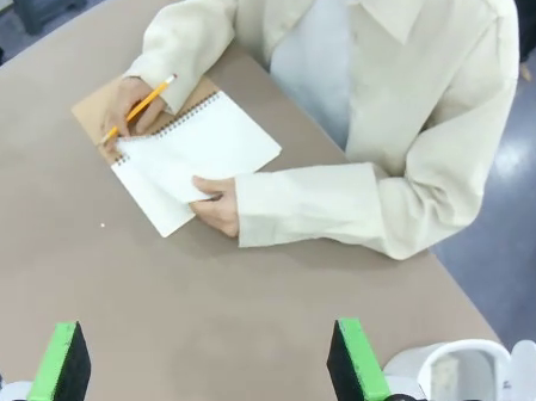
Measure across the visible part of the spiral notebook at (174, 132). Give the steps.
True size ≈ 20.9 cm
Opposite edges: (116, 175), (226, 95)
Size in the image = √((226 - 116)² + (175 - 95)²) = 136 px
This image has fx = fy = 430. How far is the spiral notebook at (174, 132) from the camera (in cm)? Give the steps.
Distance = focal length × true size / size in the image = 430 × 20.9 / 136 = 66.1 cm
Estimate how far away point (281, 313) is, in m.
0.556
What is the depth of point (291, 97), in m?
0.699
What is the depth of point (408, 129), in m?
0.518
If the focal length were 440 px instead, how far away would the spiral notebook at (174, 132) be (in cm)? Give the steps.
Distance = focal length × true size / size in the image = 440 × 20.9 / 136 = 67.6 cm
